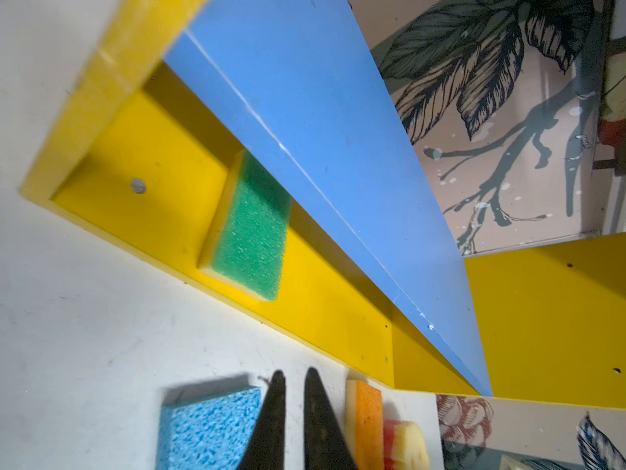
Input: A curtain is lowered over the photo from its top edge. Which of the blue sponge located at column 208, row 426 or the green sponge located at column 245, row 247 gets covered first?
Output: The green sponge
Input: Sorting by position in the frame with the highest in the image listed first, which of the green sponge located at column 245, row 247 or the blue sponge located at column 208, row 426 comes first?
Output: The green sponge
